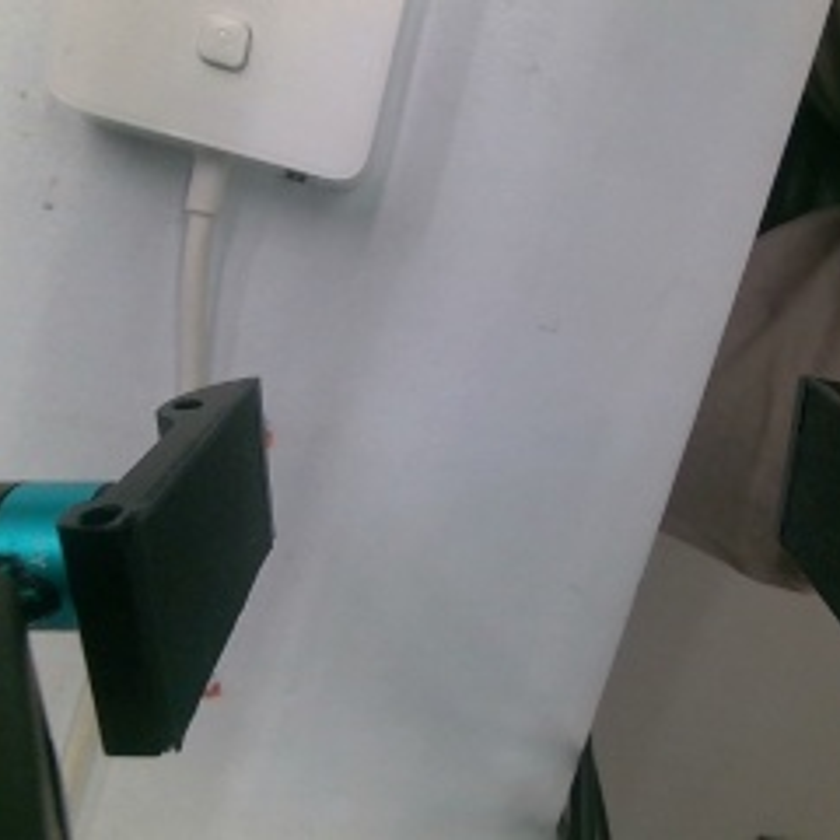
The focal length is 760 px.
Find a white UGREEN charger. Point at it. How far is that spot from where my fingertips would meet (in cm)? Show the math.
Where the fingertips would meet: pixel (527, 463), depth ≈ 11.2 cm
White UGREEN charger: pixel (243, 78), depth ≈ 19.9 cm
Ahead = object depth - fingertip depth = 19.9 - 11.2 = 8.7 cm
Right of the fingertips ≈ -6.6 cm
Down from the fingertips ≈ -9.6 cm
Distance = √(ahead² + right² + down²) = √(8.7² + (-6.6)² + (-9.6)²) = 14.5 cm
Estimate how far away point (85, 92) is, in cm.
19.4
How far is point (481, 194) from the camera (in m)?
0.24
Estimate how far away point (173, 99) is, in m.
0.20
